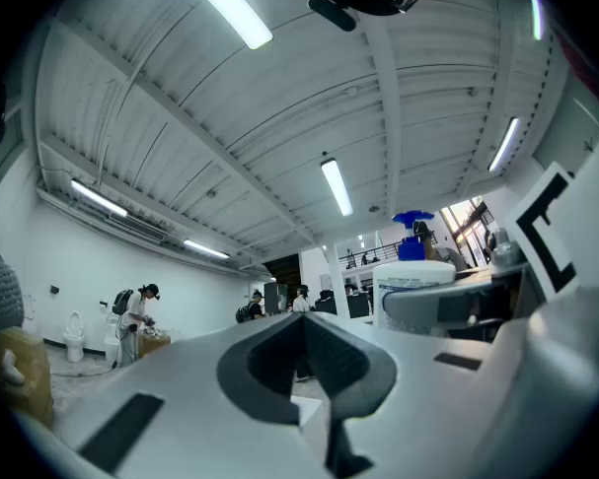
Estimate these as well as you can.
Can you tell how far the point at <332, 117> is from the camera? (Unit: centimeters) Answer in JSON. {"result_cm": 129.6}
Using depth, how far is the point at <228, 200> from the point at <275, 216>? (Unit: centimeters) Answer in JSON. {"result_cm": 92.3}
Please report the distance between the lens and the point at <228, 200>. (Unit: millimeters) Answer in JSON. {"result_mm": 2293}
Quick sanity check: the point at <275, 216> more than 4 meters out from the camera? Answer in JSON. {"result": false}
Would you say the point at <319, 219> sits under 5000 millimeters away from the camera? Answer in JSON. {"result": true}
